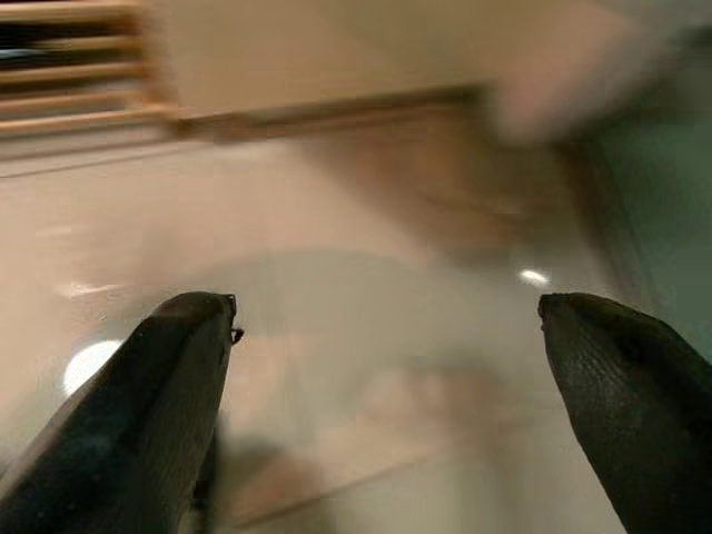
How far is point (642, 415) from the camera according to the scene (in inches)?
2.66

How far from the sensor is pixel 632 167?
83.1cm

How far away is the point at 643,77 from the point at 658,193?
20.5 cm

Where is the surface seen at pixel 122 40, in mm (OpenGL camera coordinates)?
(-385, 374, -755)

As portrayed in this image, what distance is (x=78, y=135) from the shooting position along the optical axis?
2.659 feet

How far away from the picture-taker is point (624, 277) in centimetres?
85.5

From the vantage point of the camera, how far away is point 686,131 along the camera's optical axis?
761mm

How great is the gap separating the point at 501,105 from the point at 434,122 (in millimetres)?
144

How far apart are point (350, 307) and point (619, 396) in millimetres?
728

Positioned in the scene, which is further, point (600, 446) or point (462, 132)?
point (462, 132)

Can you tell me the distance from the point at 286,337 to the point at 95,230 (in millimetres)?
385

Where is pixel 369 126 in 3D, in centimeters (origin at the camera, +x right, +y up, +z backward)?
(3.3, 25.3, -83.6)

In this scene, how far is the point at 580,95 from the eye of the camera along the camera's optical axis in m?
0.791

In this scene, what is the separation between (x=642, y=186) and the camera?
2.693 feet

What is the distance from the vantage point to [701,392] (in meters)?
0.063

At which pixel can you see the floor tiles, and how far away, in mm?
(367,256), 808 mm

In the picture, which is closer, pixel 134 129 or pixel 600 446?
pixel 600 446
